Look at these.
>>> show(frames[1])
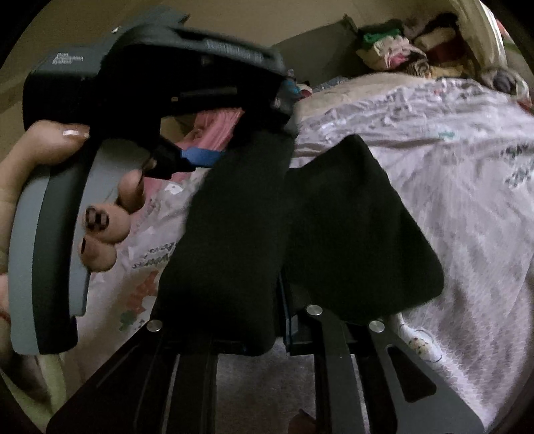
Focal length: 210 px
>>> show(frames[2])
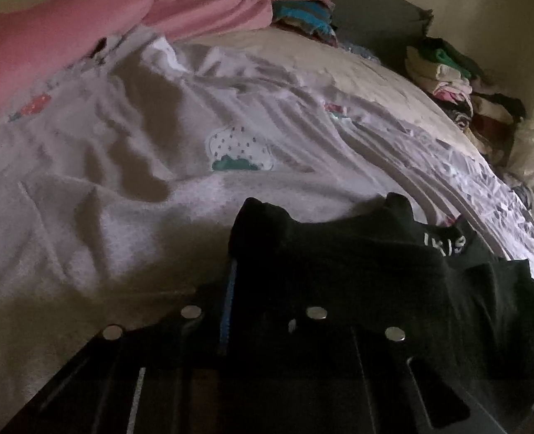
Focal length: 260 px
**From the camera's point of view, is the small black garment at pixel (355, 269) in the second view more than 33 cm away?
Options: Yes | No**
No

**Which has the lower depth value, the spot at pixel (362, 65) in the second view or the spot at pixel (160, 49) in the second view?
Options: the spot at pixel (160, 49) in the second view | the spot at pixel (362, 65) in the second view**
the spot at pixel (160, 49) in the second view

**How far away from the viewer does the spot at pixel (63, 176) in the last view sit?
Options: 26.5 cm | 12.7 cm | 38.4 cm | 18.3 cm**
12.7 cm

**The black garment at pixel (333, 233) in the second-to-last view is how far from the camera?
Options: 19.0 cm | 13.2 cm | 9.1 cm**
13.2 cm

